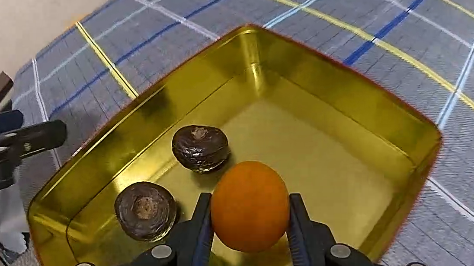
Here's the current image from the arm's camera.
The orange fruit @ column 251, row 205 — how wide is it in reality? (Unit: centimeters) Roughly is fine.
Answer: Roughly 3 cm.
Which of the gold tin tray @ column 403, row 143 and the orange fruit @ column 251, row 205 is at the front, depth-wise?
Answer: The orange fruit.
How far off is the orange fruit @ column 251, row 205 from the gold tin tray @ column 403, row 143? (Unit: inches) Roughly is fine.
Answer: Roughly 5 in.
